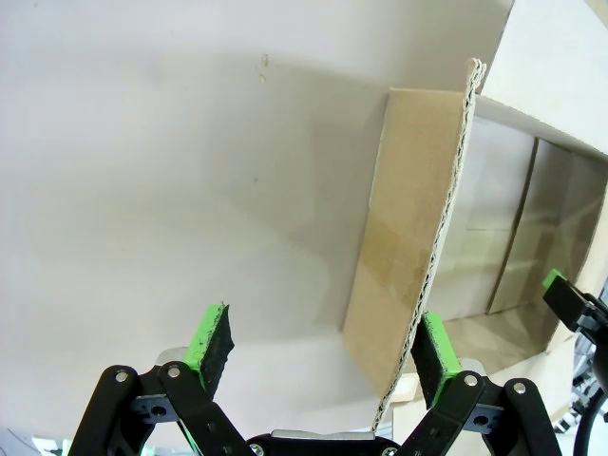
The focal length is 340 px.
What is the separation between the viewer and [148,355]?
29.1 cm

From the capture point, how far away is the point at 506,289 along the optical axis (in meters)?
0.422

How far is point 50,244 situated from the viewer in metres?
0.226

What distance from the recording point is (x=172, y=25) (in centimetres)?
20.1

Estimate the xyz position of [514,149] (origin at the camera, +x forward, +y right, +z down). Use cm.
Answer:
(33.9, 24.2, -9.6)

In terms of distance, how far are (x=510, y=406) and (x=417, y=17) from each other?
0.984 feet

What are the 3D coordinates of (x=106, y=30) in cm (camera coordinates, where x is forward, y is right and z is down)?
(18.6, -14.0, -14.3)

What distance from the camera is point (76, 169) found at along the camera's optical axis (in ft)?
0.706

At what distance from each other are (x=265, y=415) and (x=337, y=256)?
21.7 cm

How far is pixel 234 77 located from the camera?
23.0 cm

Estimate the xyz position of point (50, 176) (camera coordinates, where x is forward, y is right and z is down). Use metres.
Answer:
(0.209, -0.192, -0.043)

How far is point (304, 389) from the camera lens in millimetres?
371

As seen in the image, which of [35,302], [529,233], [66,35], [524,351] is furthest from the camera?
[529,233]

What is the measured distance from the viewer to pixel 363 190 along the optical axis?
299 mm

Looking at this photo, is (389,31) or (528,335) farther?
(528,335)

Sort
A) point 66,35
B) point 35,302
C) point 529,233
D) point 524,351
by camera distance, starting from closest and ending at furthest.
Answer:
point 66,35
point 35,302
point 524,351
point 529,233

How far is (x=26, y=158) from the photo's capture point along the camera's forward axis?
197mm

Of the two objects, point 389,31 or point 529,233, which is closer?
point 389,31

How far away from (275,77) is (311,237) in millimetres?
137

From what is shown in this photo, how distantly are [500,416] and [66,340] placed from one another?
33.5cm

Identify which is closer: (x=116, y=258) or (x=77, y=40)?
(x=77, y=40)

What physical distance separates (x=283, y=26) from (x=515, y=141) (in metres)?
0.283

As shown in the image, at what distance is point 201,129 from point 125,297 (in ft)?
0.506
